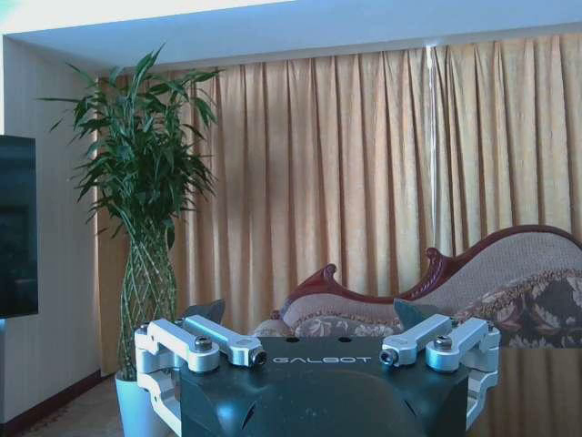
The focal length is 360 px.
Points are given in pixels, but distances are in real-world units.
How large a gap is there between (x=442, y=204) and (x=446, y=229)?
17.6 cm

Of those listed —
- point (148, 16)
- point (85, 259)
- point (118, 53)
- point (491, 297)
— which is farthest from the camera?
point (85, 259)

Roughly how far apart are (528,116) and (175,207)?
2.393m

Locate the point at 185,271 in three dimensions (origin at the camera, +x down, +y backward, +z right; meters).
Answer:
(0.360, -2.670, -0.794)

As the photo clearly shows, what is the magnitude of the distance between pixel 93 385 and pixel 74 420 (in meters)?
0.480

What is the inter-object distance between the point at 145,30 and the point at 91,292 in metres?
1.874

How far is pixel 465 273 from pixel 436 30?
1492 millimetres

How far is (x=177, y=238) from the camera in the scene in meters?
2.694

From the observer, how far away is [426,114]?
97.79 inches

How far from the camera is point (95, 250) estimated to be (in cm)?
273.8

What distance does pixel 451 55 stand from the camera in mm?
2504

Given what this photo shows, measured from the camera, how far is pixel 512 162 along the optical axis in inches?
96.72

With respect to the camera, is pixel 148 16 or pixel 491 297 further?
pixel 148 16

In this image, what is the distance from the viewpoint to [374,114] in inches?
100.21

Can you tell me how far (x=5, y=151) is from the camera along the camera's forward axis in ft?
6.027

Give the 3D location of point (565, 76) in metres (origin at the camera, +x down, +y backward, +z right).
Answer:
(-0.995, -2.411, 1.852)

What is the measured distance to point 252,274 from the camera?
8.681 ft

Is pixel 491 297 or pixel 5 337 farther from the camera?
pixel 5 337

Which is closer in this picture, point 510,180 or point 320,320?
point 320,320

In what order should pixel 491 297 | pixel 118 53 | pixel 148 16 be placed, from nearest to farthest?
1. pixel 491 297
2. pixel 148 16
3. pixel 118 53

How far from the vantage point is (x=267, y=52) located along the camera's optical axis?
2395mm

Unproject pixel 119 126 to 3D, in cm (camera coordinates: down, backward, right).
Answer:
(-51.7, -189.0, -91.7)

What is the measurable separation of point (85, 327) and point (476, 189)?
297.1 centimetres
